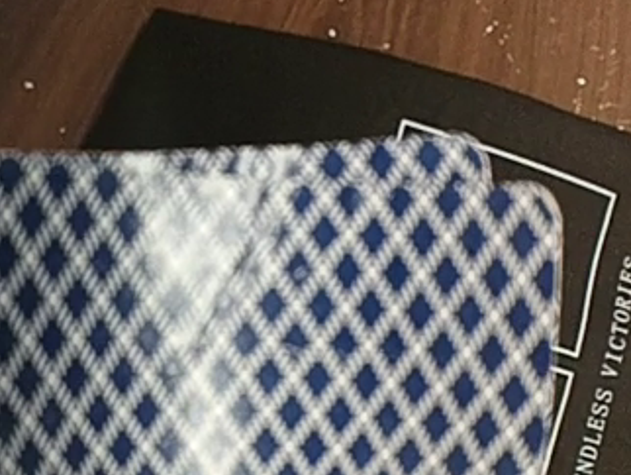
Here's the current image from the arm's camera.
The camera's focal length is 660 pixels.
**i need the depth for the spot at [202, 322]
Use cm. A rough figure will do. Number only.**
5

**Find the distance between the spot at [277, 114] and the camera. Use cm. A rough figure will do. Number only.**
28

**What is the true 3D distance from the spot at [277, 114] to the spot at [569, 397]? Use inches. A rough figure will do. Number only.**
7

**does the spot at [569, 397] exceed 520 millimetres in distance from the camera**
no

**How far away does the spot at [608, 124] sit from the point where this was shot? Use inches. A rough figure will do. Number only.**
11

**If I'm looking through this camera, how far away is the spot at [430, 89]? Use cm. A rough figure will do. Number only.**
27

